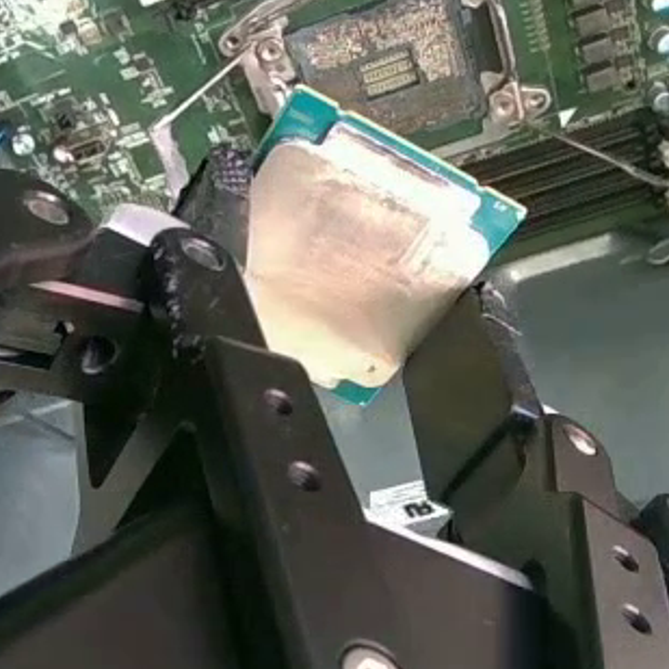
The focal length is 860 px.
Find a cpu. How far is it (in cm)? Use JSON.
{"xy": [362, 243], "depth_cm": 14.3}
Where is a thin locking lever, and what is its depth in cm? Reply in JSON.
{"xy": [189, 98], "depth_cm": 30.6}
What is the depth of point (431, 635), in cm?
7.7
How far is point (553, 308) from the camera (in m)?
0.320
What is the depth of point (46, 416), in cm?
37.1
